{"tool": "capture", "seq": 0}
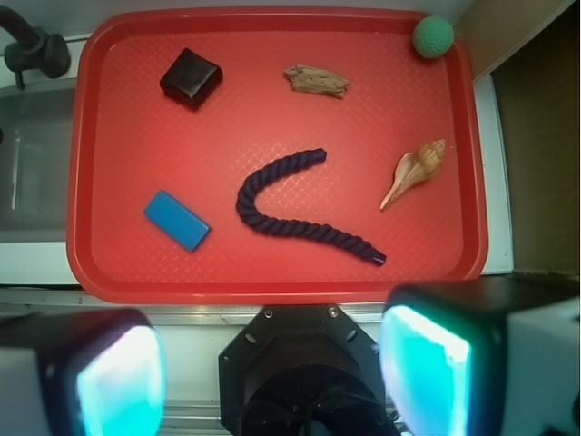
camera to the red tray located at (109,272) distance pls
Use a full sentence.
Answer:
The red tray located at (109,272) appears at a camera distance of 28.5 centimetres.
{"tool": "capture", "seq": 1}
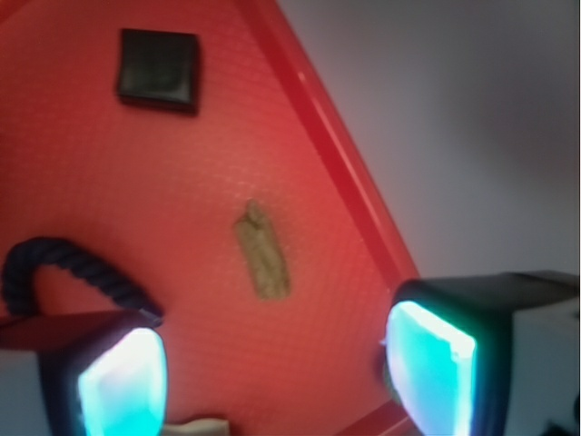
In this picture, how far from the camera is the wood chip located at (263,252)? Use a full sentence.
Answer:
From the viewpoint of this photo, the wood chip located at (263,252) is 18.0 centimetres away.
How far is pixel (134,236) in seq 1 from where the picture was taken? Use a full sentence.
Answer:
Relative to the camera, pixel (134,236) in seq 1 sits at a depth of 18.4 centimetres.
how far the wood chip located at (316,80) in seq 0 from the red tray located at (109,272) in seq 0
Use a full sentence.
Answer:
The estimated distance from the red tray located at (109,272) in seq 0 to the wood chip located at (316,80) in seq 0 is 27.5 centimetres.
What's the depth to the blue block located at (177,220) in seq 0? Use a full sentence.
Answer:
The camera depth at the blue block located at (177,220) in seq 0 is 27.8 centimetres.
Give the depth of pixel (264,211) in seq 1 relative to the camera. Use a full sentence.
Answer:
The z-distance from the camera to pixel (264,211) in seq 1 is 19.2 centimetres.
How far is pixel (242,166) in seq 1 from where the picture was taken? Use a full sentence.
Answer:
Pixel (242,166) in seq 1 has a depth from the camera of 18.9 centimetres.
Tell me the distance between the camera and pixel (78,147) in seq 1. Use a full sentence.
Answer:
The camera sees pixel (78,147) in seq 1 at a depth of 17.7 centimetres.
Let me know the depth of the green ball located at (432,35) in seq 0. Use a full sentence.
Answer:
The green ball located at (432,35) in seq 0 has a depth from the camera of 28.4 centimetres.
